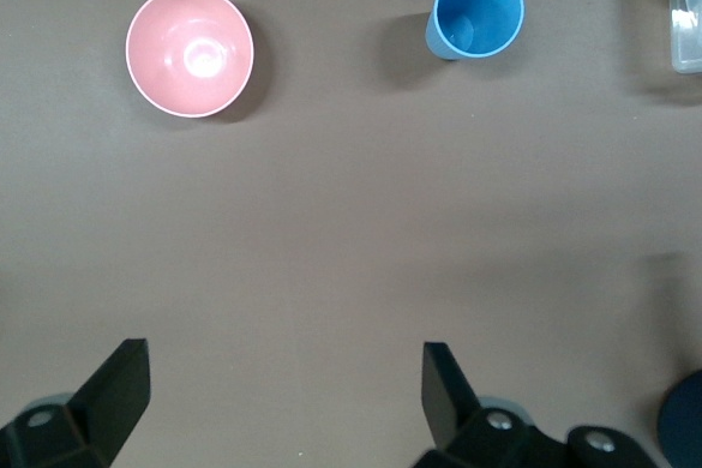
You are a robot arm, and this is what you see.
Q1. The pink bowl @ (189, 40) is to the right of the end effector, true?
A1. No

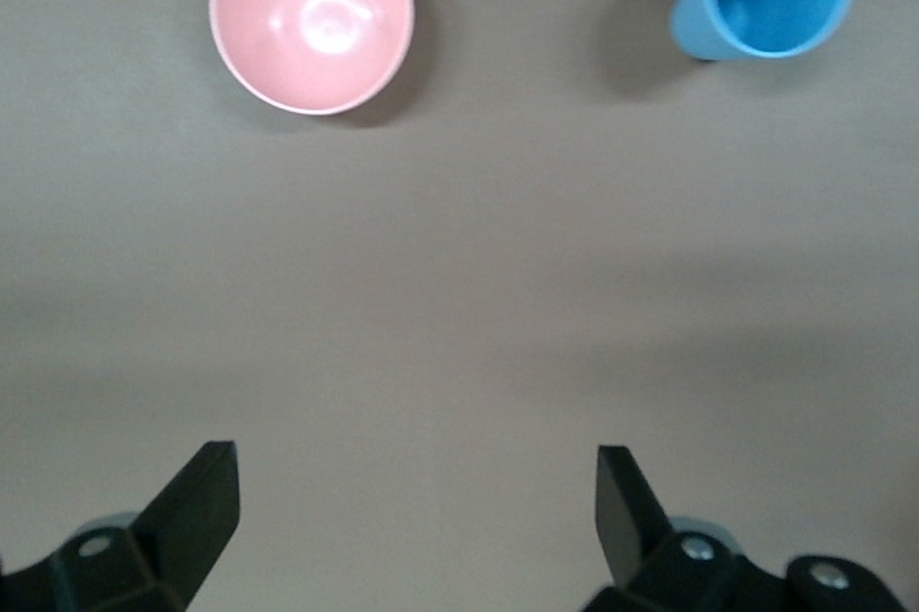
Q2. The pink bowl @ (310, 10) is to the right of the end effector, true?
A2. No

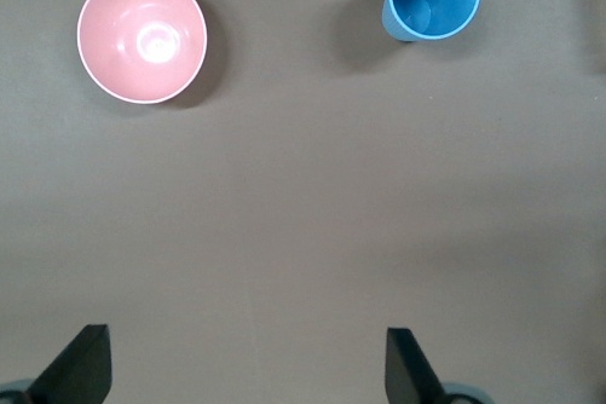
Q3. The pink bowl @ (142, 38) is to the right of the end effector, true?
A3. No

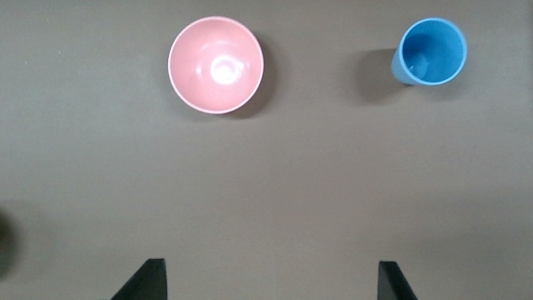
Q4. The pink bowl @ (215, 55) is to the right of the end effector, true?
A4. No

